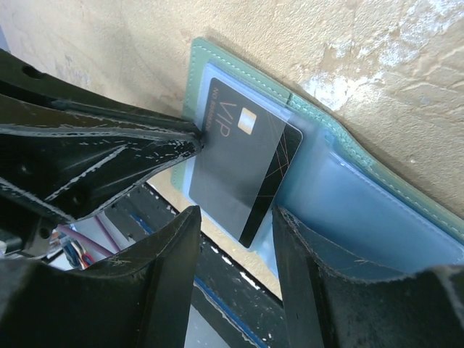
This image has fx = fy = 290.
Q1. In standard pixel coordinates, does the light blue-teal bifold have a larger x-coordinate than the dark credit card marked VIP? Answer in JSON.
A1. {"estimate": "yes"}

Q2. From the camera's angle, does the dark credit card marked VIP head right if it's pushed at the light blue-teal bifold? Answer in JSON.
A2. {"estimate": "yes"}

